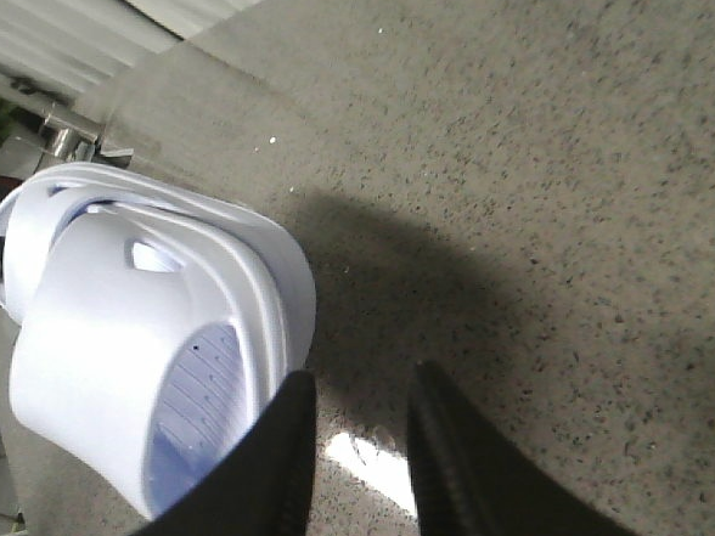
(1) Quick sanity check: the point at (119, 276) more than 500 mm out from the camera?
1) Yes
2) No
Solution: 2)
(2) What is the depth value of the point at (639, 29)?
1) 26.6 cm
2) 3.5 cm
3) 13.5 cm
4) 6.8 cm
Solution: 1)
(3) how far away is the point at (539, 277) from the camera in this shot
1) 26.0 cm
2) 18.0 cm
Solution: 1)
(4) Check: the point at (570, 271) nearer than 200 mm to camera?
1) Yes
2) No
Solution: 2)
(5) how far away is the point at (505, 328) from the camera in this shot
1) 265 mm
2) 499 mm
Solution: 1)
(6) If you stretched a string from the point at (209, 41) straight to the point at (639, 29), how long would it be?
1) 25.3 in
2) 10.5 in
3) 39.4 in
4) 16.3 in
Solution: 1)
